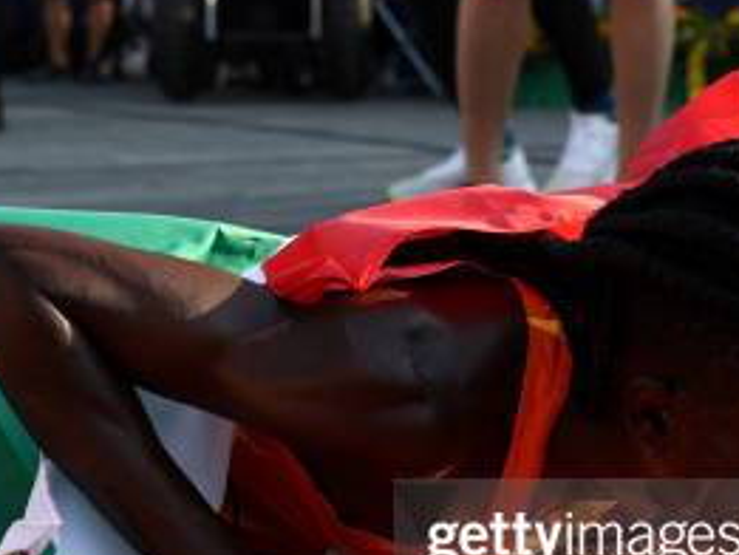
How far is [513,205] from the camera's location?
2.25m

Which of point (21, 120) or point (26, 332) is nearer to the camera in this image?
point (26, 332)

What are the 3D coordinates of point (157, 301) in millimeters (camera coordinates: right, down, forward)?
(-212, 24, 2002)

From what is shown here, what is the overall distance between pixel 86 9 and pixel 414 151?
5690 mm

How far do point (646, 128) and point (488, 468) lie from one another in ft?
9.21

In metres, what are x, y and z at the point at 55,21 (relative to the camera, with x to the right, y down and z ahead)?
(-1.96, -1.60, 12.53)

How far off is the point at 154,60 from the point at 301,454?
8.69 meters

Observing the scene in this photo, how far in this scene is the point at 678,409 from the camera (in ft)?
6.38

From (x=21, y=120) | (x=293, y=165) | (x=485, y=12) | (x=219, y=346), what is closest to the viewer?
(x=219, y=346)

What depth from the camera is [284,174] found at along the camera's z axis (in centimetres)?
665

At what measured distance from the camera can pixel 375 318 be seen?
6.42ft

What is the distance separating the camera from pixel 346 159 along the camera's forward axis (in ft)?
23.8

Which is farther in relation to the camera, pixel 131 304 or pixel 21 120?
pixel 21 120

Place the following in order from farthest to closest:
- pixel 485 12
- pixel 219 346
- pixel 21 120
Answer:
pixel 21 120
pixel 485 12
pixel 219 346

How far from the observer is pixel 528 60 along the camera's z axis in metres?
10.3

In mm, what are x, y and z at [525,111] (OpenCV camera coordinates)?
(768, -818, 10102)

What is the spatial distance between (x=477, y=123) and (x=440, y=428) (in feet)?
9.72

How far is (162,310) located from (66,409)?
15cm

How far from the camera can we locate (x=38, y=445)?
2.13 m

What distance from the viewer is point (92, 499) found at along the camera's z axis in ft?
6.82

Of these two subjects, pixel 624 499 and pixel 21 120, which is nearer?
pixel 624 499

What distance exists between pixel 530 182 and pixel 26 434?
365 cm

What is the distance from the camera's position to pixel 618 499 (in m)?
2.06
